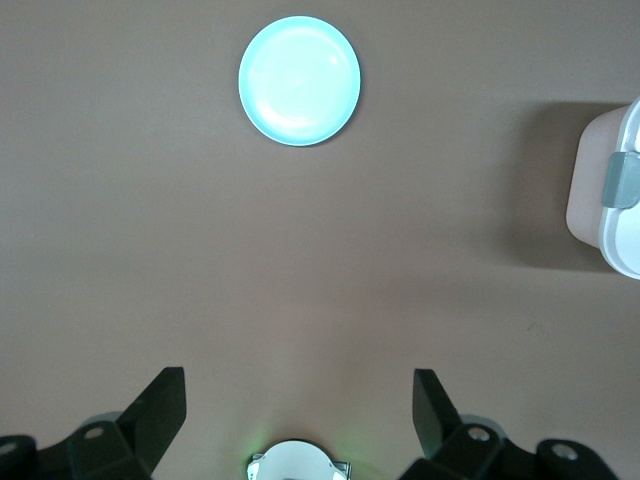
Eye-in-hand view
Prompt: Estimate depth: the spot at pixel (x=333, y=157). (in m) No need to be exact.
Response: 0.62 metres

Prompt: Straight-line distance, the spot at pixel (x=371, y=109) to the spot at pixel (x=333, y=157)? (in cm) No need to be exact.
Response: 9 centimetres

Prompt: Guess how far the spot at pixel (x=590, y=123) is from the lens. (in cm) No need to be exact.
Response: 56 centimetres

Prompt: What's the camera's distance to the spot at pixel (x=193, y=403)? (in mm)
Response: 728 millimetres

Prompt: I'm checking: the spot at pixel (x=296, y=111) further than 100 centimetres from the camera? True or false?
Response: False

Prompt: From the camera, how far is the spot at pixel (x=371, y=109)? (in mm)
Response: 599 millimetres

